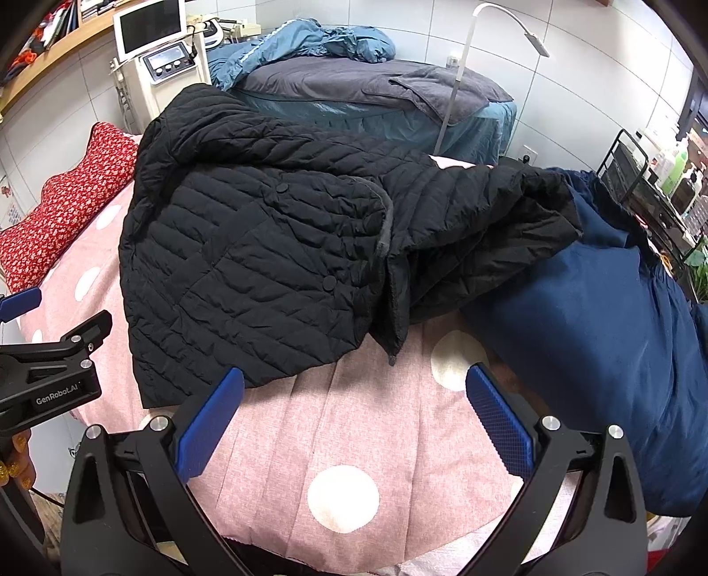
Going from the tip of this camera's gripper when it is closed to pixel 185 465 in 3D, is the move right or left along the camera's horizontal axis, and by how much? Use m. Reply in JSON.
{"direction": "left", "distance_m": 0.048}

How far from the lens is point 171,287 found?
0.24 metres

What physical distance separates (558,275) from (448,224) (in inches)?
4.68

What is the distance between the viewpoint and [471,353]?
0.901 ft

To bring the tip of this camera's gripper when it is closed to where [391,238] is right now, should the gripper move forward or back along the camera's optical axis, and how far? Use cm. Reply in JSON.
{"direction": "forward", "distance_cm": 4.4}

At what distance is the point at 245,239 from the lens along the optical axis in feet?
0.84

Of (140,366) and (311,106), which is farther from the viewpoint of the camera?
(311,106)

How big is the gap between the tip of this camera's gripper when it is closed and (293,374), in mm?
117

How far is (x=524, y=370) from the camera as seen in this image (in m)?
0.20

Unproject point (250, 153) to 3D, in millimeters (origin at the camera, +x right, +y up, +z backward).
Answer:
(-121, 157, -277)

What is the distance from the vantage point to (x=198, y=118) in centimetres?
24.2

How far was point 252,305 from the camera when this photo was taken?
0.25 meters

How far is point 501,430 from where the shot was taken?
0.240 ft

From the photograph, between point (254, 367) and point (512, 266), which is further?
point (254, 367)

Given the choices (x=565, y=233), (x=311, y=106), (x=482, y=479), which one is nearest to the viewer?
(x=565, y=233)

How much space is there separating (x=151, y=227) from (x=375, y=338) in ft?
0.92

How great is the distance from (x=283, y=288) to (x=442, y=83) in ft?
2.86

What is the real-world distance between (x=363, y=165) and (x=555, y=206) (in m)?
0.24

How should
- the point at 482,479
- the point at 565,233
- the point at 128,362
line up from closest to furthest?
the point at 565,233
the point at 482,479
the point at 128,362

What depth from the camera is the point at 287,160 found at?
30.0cm

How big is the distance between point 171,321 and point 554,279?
362mm

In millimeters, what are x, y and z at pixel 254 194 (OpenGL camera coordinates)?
(-109, 101, -276)

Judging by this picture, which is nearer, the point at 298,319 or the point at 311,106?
the point at 298,319

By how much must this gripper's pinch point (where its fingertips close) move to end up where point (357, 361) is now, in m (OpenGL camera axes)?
(0.003, -0.041, -0.146)

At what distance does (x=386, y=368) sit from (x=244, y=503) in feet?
0.67

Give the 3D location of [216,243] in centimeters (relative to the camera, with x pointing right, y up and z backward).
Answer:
(-14.1, 4.5, -25.3)

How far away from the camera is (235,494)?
0.18 meters
